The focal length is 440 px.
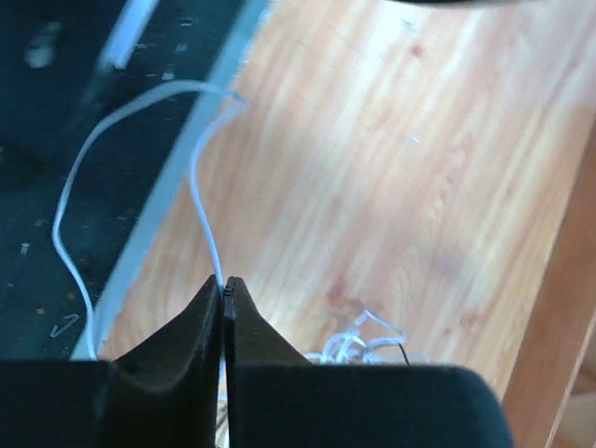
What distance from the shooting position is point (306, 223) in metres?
0.21

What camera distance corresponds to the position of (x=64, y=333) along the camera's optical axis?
15.2 cm

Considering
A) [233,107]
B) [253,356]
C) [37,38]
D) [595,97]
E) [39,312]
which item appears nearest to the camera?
[253,356]

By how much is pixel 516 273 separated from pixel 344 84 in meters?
0.27

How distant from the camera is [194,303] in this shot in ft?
0.36

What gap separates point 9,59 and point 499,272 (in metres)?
0.36

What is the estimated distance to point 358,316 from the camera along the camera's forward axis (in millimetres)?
264

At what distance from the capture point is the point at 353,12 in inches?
7.85

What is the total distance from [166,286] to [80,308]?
0.03 meters

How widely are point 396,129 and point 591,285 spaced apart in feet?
0.92

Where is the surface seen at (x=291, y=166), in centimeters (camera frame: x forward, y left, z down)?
(20.0, 0.3, -2.6)

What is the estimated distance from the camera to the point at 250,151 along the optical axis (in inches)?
7.19

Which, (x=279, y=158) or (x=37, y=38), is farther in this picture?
(x=279, y=158)

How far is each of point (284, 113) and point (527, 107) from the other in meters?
0.22

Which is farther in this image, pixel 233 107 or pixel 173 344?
pixel 233 107

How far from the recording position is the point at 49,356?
0.15 m

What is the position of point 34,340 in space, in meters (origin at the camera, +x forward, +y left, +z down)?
(0.146, 0.094, 0.042)

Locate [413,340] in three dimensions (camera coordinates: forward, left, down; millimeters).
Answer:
(314, -79, 80)

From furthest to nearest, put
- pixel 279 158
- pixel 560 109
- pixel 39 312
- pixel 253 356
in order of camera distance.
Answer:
pixel 560 109, pixel 279 158, pixel 39 312, pixel 253 356

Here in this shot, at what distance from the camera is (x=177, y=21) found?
154 millimetres

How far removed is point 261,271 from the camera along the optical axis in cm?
20.4

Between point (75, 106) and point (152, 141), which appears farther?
point (152, 141)

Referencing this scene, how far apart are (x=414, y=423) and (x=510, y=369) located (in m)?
0.49
